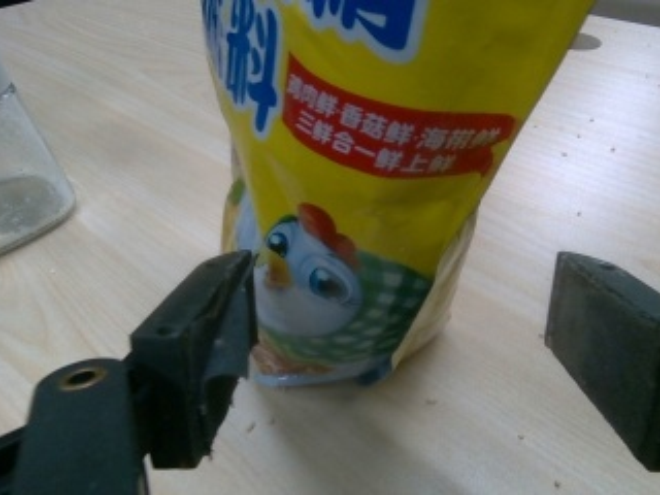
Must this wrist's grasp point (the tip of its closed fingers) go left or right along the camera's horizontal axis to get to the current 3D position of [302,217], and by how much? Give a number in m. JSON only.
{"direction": "left", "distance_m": 0.022}

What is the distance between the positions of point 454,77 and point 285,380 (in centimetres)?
11.5

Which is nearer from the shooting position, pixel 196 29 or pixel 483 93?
pixel 483 93

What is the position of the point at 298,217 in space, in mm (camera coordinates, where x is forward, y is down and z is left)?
(92, -6, 6)

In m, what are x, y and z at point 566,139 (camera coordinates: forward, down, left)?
(0.260, -0.065, -0.142)

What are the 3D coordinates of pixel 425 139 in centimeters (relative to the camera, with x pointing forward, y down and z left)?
(6.8, -1.7, -1.5)

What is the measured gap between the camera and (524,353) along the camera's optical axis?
0.161 metres

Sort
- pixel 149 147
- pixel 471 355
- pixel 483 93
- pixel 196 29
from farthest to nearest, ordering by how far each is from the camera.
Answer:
pixel 196 29, pixel 149 147, pixel 471 355, pixel 483 93

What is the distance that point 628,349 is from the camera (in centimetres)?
7.2

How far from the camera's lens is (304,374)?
0.141 m

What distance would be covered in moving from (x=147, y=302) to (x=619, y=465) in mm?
184

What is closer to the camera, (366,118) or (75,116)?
(366,118)

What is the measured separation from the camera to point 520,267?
0.191 m

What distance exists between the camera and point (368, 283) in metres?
0.094

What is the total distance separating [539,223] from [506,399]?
0.314 feet

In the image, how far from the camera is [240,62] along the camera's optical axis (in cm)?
7.9

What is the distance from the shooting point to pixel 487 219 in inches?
8.50

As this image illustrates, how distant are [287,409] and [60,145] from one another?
251 mm

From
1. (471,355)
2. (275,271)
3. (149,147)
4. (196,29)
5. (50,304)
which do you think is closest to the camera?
(275,271)

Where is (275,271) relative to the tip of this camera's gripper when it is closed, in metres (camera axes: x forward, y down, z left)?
(-0.023, -0.002, 0.027)

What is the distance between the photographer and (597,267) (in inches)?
3.35

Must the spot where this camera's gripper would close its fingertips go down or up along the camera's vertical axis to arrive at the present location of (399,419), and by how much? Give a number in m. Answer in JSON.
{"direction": "down", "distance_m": 0.051}

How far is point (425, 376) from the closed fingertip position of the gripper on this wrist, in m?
0.065

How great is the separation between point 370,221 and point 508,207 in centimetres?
16.2

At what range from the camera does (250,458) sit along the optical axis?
0.476ft

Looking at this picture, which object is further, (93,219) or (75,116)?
(75,116)

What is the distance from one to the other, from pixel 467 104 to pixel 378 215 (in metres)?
0.025
